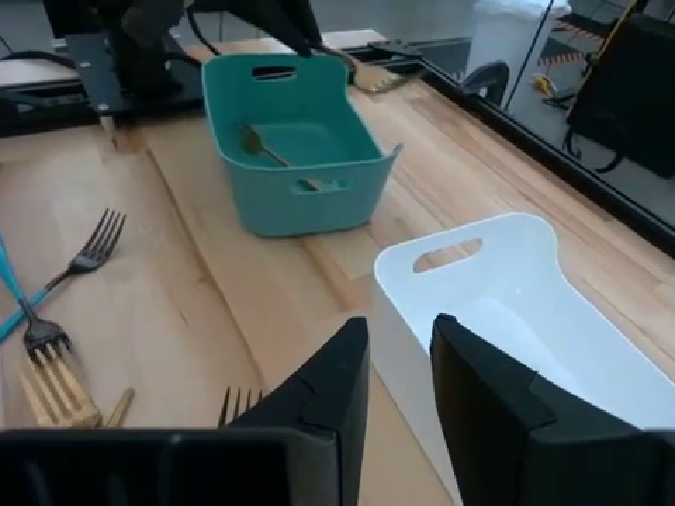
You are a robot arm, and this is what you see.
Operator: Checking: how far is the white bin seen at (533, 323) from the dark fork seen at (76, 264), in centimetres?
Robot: 34.0
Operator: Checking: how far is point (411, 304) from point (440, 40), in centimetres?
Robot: 330.3
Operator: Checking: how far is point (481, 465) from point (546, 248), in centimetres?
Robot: 26.2
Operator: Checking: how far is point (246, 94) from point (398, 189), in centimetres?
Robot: 18.8
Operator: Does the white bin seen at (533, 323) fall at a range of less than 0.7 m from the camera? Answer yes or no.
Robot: Yes
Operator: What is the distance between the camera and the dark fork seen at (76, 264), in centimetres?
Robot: 34.4
